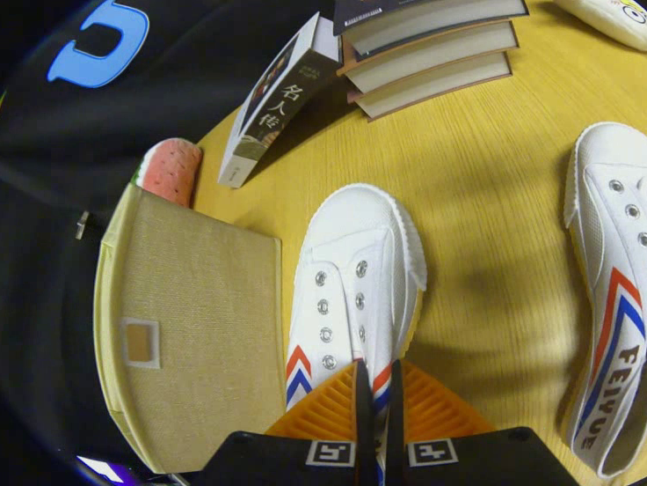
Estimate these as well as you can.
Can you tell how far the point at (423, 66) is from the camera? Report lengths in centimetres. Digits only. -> 20.5
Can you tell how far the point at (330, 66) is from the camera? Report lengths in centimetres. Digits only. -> 21.9
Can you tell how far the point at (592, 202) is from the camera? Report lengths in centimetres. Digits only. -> 9.6
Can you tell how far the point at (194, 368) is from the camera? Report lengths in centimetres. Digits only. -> 19.4
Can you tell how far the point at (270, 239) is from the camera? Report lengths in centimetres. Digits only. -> 30.4
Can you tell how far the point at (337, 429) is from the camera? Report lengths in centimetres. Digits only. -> 8.3
